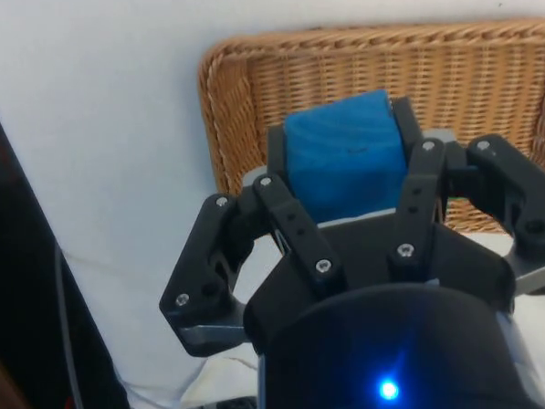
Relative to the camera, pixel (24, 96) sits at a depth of 49.7 cm.
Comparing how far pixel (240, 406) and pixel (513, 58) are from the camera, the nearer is pixel (513, 58).
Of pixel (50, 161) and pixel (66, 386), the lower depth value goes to pixel (50, 161).
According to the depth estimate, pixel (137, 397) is 80.2 cm from the camera.
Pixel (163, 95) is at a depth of 48.7 cm.
